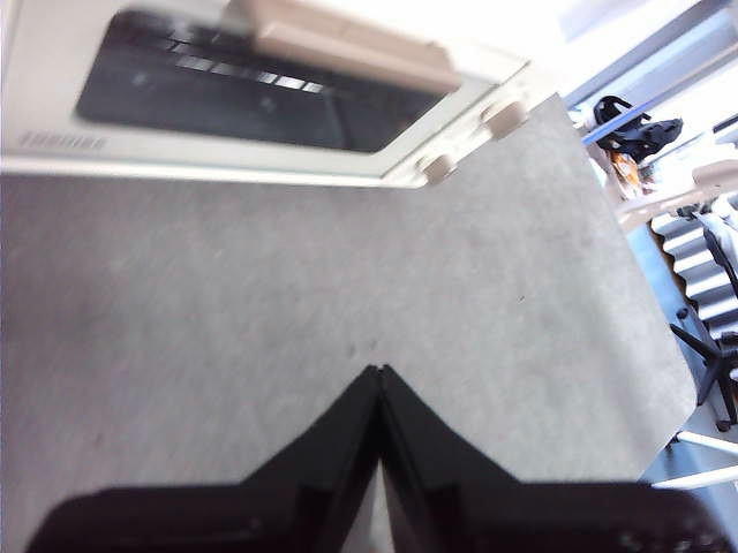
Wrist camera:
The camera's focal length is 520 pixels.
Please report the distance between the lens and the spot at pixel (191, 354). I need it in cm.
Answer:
34 cm
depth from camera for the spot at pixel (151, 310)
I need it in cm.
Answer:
34 cm
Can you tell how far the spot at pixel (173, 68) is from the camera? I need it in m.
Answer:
0.26 m
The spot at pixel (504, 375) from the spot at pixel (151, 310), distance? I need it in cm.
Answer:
35 cm
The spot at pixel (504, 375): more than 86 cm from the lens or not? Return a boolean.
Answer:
false
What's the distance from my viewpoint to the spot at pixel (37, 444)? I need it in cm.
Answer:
27 cm
